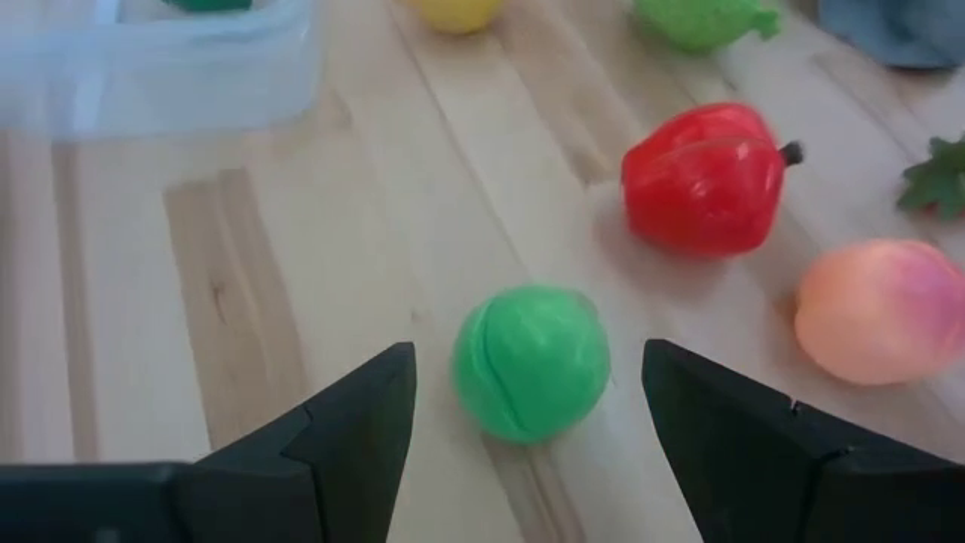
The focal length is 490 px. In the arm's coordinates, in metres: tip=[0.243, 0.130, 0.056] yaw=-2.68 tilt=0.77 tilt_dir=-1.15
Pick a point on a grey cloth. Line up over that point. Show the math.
Grey cloth: at (906, 30)
Where the gripper would land: (513, 393)
Error right in the image ≈ 0.218 m
Error up in the image ≈ 0.199 m
Image right, in the arm's axes = (cos(yaw), sin(yaw)) = (cos(-2.68), sin(-2.68)) = (-0.895, -0.445)
Image up, in the arm's axes = (-sin(yaw), cos(yaw)) = (0.445, -0.895)
Move = error right · image right + error up · image up = 0.218 · (-0.895, -0.445) + 0.199 · (0.445, -0.895) = (-0.107, -0.275) m
Target = tip + move = (0.243, 0.130) + (-0.107, -0.275) = (0.136, -0.145) m
Length of the move = √((-0.107)² + (-0.275)²) = 0.295 m
Lined up before moving (within 0.02 m)? 0.295 ≥ 0.02, so no
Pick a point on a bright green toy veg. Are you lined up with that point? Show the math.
Bright green toy veg: at (531, 355)
Where the gripper would land: (513, 393)
Error right in the image ≈ 0.004 m
Error up in the image ≈ 0.011 m
Image right, in the arm's axes = (cos(yaw), sin(yaw)) = (cos(-2.68), sin(-2.68)) = (-0.895, -0.445)
Image up, in the arm's axes = (-sin(yaw), cos(yaw)) = (0.445, -0.895)
Move = error right · image right + error up · image up = 0.004 · (-0.895, -0.445) + 0.011 · (0.445, -0.895) = (0.001, -0.012) m
Target = tip + move = (0.243, 0.130) + (0.001, -0.012) = (0.244, 0.118) m
Length of the move = √(0.001² + (-0.012)²) = 0.012 m
Lined up (within 0.02 m)? 0.012 < 0.02, so yes
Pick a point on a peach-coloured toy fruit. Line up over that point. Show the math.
Peach-coloured toy fruit: at (879, 319)
Where the gripper would land: (513, 393)
Error right in the image ≈ 0.123 m
Error up in the image ≈ 0.025 m
Image right, in the arm's axes = (cos(yaw), sin(yaw)) = (cos(-2.68), sin(-2.68)) = (-0.895, -0.445)
Image up, in the arm's axes = (-sin(yaw), cos(yaw)) = (0.445, -0.895)
Move = error right · image right + error up · image up = 0.123 · (-0.895, -0.445) + 0.025 · (0.445, -0.895) = (-0.099, -0.077) m
Target = tip + move = (0.243, 0.130) + (-0.099, -0.077) = (0.144, 0.053) m
Length of the move = √((-0.099)² + (-0.077)²) = 0.125 m
Lined up before moving (within 0.02 m)? 0.125 ≥ 0.02, so no
